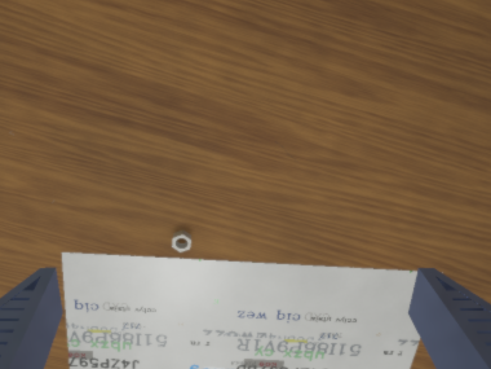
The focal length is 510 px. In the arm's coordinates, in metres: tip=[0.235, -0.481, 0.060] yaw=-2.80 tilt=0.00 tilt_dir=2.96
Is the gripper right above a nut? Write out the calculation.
Nut: at (181, 246)
Spot straight below the gripper: (220, 141)
Error right in the picture: about -0.020 m
Error up in the picture: about -0.059 m
Picture right, in the arm's axes = (cos(yaw), sin(yaw)) = (cos(-2.80), sin(-2.80)) = (-0.942, -0.335)
Picture up, in the arm's axes = (-sin(yaw), cos(yaw)) = (0.335, -0.942)
Move = error right * picture right + error up * picture up = -0.020 * (-0.942, -0.335) + (-0.059) * (0.335, -0.942) = (-0.001, 0.062) m
Goal = tip + move = (0.235, -0.481) + (-0.001, 0.062) = (0.234, -0.419) m
Distance to move = sqrt((-0.001)^2 + 0.062^2) = 0.062 m
Lined up (within 0.02 m)? 0.062 >= 0.02, so no
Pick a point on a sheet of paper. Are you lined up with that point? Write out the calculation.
Sheet of paper: at (235, 335)
Spot straight below the gripper: (220, 141)
Error right in the picture: about 0.011 m
Error up in the picture: about -0.124 m
Picture right, in the arm's axes = (cos(yaw), sin(yaw)) = (cos(-2.80), sin(-2.80)) = (-0.942, -0.335)
Picture up, in the arm's axes = (-sin(yaw), cos(yaw)) = (0.335, -0.942)
Move = error right * picture right + error up * picture up = 0.011 * (-0.942, -0.335) + (-0.124) * (0.335, -0.942) = (-0.052, 0.113) m
Goal = tip + move = (0.235, -0.481) + (-0.052, 0.113) = (0.183, -0.368) m
Distance to move = sqrt((-0.052)^2 + 0.113^2) = 0.124 m
Lined up (within 0.02 m)? 0.124 >= 0.02, so no
